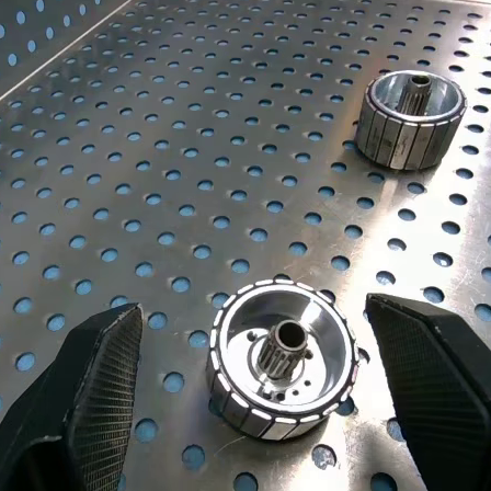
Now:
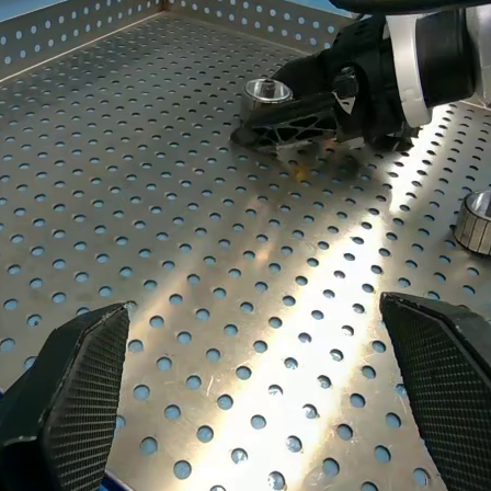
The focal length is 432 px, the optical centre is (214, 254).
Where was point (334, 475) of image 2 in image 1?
out of view
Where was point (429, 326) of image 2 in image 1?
on the gripper
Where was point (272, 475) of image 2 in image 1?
out of view
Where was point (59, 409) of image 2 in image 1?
on the gripper
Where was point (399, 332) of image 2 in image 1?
on the gripper
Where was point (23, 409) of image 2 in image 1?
on the gripper
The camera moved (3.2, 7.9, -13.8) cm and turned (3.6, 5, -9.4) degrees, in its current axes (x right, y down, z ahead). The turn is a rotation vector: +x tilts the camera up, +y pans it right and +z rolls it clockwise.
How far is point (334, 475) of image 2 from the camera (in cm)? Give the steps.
Same point in image 1: out of view, so can't triangulate
Depth by eye ≈ 18.0 cm
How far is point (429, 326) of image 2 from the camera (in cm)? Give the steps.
Same point in image 1: it moves with the camera, so can't triangulate
Depth by eye ≈ 8.4 cm
